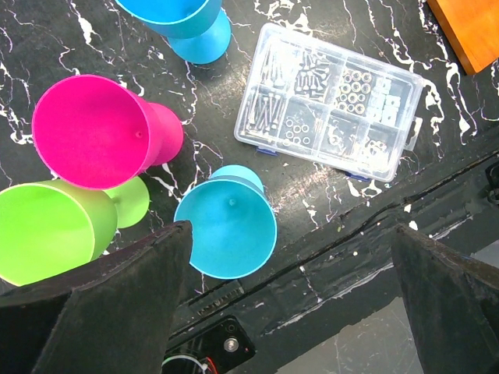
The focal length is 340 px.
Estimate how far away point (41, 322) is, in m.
0.062
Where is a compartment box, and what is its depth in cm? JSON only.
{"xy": [329, 101], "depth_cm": 39.6}
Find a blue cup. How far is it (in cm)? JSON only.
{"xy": [228, 221], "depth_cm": 34.2}
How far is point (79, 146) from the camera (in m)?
0.286
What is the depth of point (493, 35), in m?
0.426
